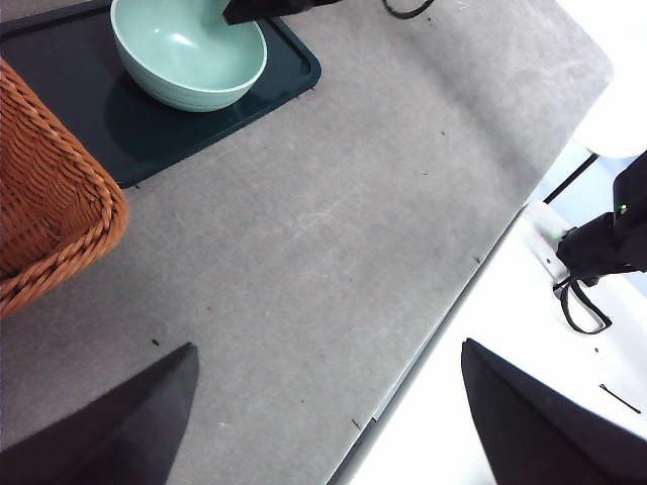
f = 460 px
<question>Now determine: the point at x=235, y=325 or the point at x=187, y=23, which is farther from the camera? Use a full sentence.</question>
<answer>Between the point at x=235, y=325 and the point at x=187, y=23, the more distant from the lens is the point at x=187, y=23.</answer>
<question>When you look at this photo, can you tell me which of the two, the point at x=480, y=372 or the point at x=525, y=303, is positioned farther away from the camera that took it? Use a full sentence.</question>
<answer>Between the point at x=480, y=372 and the point at x=525, y=303, the more distant from the lens is the point at x=525, y=303.</answer>
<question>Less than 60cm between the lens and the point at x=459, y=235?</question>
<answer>yes</answer>
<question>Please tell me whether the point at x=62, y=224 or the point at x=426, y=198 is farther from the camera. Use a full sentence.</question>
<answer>Between the point at x=62, y=224 and the point at x=426, y=198, the one lying at greater depth is the point at x=426, y=198.</answer>
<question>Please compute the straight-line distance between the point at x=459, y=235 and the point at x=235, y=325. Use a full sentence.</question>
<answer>The point at x=235, y=325 lies at a distance from the point at x=459, y=235 of about 25.8cm.</answer>
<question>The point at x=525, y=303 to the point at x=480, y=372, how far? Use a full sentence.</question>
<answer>A straight line from the point at x=525, y=303 to the point at x=480, y=372 would be 41.6cm long.</answer>
